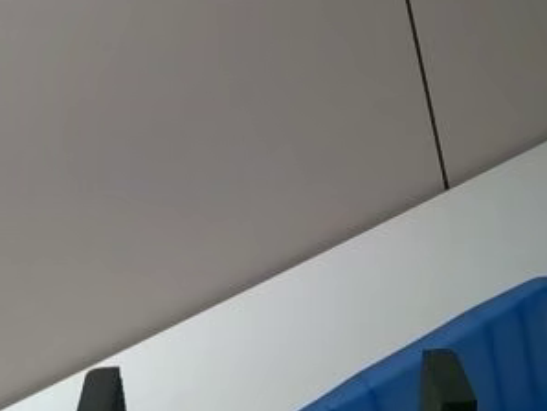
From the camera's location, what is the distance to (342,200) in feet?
2.12

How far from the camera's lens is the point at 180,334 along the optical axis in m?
0.58

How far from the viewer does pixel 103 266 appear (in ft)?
1.84

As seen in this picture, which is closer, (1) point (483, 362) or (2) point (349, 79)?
(1) point (483, 362)

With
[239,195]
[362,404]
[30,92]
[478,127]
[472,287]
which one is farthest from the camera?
[478,127]

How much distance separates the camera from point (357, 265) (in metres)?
0.61

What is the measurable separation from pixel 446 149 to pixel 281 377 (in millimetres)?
293

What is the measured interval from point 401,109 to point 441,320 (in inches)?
8.41

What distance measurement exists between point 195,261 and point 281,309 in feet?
0.27

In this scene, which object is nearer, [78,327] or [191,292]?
[78,327]

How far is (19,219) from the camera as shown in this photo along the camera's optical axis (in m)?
0.52

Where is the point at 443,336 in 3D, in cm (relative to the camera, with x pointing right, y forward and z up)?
(8.6, 38.2, -6.6)

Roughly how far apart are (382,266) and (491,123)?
0.666ft

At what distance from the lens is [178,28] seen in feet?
1.77

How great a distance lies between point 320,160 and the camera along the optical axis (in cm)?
62.6

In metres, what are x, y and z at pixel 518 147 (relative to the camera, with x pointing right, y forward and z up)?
(0.239, 0.719, 0.058)

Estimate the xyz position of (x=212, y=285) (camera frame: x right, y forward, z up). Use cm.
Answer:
(-5.2, 61.0, -6.5)

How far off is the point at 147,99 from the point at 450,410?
0.42 m

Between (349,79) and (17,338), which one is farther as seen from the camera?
(349,79)

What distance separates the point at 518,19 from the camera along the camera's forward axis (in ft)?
2.21

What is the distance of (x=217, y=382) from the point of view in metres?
0.51

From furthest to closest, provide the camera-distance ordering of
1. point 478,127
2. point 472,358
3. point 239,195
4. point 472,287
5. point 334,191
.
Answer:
point 478,127
point 334,191
point 239,195
point 472,287
point 472,358

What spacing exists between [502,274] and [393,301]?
0.266 ft
